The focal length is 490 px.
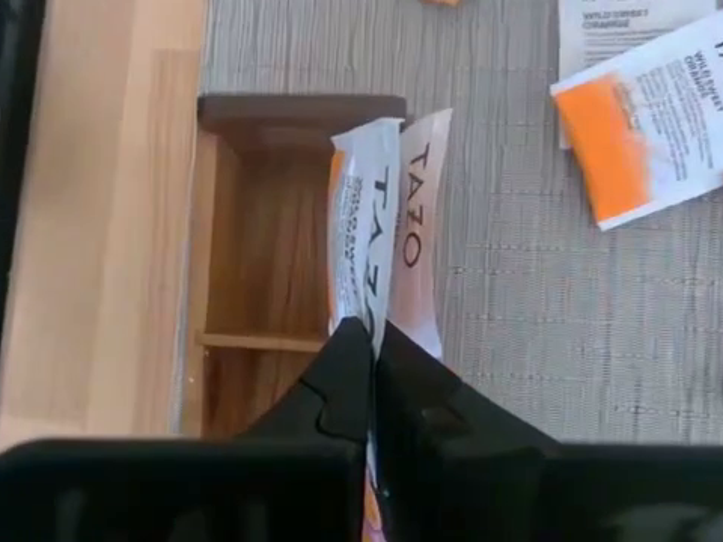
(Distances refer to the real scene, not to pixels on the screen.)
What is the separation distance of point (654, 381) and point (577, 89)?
4.93 inches

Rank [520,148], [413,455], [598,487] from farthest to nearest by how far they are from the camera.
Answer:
[520,148] > [413,455] > [598,487]

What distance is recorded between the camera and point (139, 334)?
21.7 centimetres

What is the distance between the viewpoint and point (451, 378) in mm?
79

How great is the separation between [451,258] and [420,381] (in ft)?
0.474

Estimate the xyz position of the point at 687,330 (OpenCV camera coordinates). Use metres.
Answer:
(0.135, 0.025, 0.214)

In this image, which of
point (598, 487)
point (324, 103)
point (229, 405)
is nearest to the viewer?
point (598, 487)

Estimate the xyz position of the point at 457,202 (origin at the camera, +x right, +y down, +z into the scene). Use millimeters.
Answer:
(41, -30, 218)

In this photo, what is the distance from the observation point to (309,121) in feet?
0.525

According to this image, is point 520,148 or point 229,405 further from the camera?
point 520,148

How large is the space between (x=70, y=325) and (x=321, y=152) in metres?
0.143

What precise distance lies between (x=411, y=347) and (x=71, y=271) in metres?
0.194

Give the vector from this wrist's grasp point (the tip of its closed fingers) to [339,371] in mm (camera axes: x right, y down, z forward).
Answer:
(-4, -2, -30)

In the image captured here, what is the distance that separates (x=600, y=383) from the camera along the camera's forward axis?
213 mm

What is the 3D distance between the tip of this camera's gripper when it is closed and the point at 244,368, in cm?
11.0

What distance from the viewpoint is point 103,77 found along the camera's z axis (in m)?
0.223

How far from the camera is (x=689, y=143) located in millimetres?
209

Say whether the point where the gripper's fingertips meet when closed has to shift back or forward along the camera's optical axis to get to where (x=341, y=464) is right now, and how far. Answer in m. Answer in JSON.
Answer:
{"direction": "back", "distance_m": 0.075}

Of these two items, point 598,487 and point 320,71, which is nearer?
point 598,487

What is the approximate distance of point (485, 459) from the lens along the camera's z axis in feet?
0.183

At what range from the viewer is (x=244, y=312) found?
20.6 centimetres

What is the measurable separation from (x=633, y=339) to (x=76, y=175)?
26.1 cm

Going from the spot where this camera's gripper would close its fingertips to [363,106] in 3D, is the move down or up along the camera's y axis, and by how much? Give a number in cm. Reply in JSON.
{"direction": "up", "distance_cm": 7.1}

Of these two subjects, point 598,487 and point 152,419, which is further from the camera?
point 152,419

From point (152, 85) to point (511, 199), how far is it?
173mm

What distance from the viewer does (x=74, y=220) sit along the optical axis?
22.0 cm

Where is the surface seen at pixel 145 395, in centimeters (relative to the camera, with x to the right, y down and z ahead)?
(-9.9, 5.7, 21.5)
